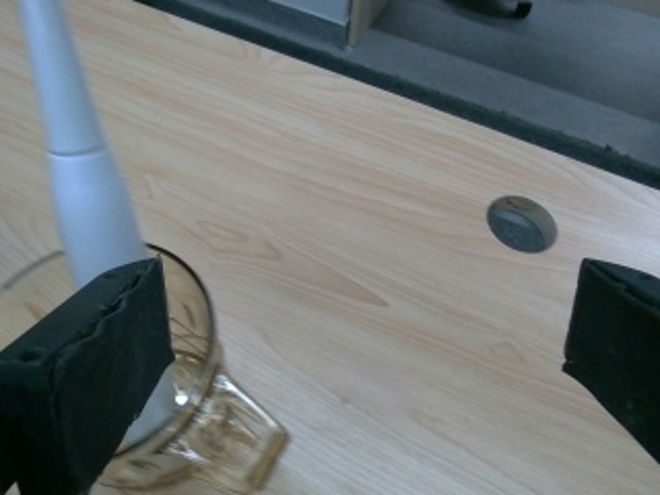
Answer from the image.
[request] Next: the surface at column 516, row 382 or the surface at column 368, row 95, which is closer to the camera? Tell me briefly.
[reply] The surface at column 516, row 382, I think.
[request] Quick one: depth of the surface at column 368, row 423? Tell me briefly.
[reply] I'd estimate 23.2 cm.
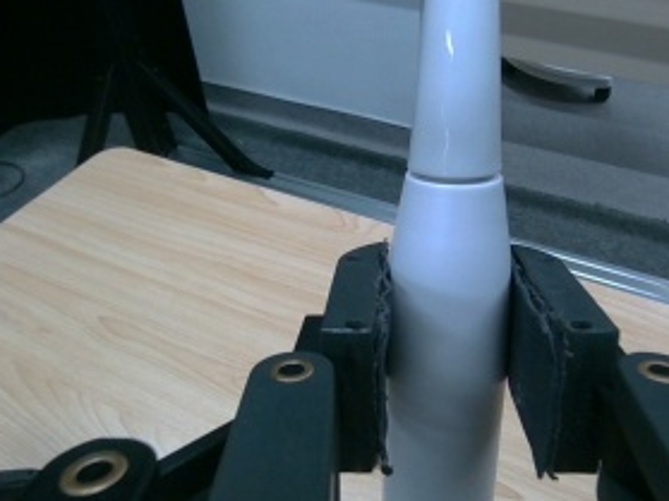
[request] Next: the surface at column 382, row 125 or the toothbrush at pixel column 449, row 264, which is closer to the camera? Tell me briefly.
[reply] The toothbrush at pixel column 449, row 264, I think.
[request] Quick one: depth of the surface at column 487, row 387? Tell me briefly.
[reply] I'd estimate 9.3 cm.
